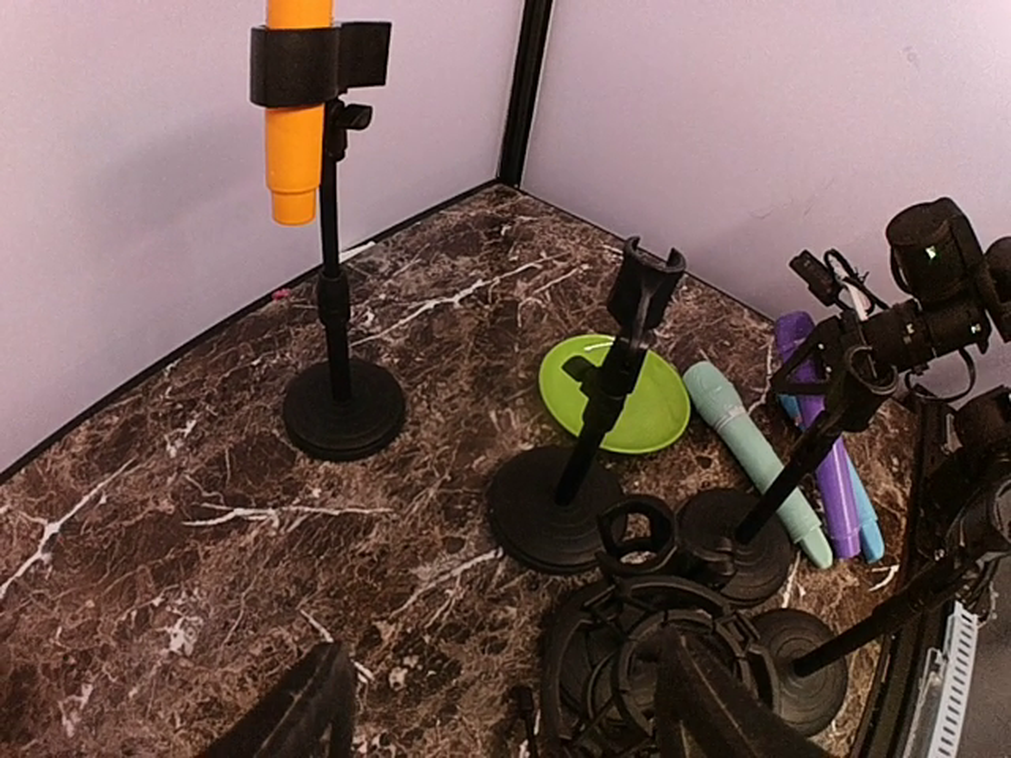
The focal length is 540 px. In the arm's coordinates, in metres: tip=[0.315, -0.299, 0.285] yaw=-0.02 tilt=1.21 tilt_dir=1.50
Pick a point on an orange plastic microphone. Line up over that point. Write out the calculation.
Orange plastic microphone: at (293, 127)
Going straight down, the gripper lands: below the picture
Gap right in the picture: about -0.105 m
Gap up in the picture: about 0.232 m
Picture right, in the arm's axes = (cos(yaw), sin(yaw)) = (cos(-0.02), sin(-0.02)) = (1.000, -0.020)
Picture up, in the arm's axes = (-sin(yaw), cos(yaw)) = (0.020, 1.000)
Move = gap right * picture right + gap up * picture up = -0.105 * (1.000, -0.020) + 0.232 * (0.020, 1.000) = (-0.100, 0.234) m
New position = tip + move = (0.315, -0.299) + (-0.100, 0.234) = (0.215, -0.065) m
Length of the move = sqrt((-0.100)^2 + 0.234^2) = 0.254 m
Already lined up (within 0.02 m)? 0.254 >= 0.02, so no
